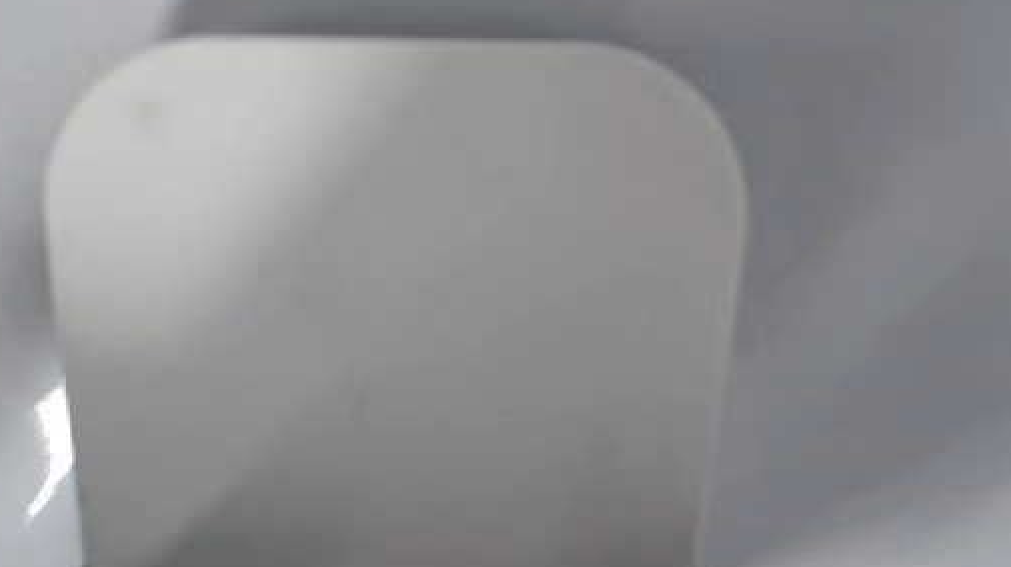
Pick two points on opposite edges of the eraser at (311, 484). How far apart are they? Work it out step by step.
True span ≈ 6.4 cm
Opposite edges: (78, 484), (704, 484)
Span in pixels = 704 - 78 = 626 px
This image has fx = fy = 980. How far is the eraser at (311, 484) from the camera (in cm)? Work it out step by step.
Depth = focal length · true span / span in pixels = 980 · 6.4 / 626 = 10.0 cm
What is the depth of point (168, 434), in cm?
10.0
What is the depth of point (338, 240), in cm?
9.3
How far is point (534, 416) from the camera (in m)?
0.098
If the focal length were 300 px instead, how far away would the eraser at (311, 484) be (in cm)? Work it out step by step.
Depth = focal length · true span / span in pixels = 300 · 6.4 / 626 = 3.1 cm
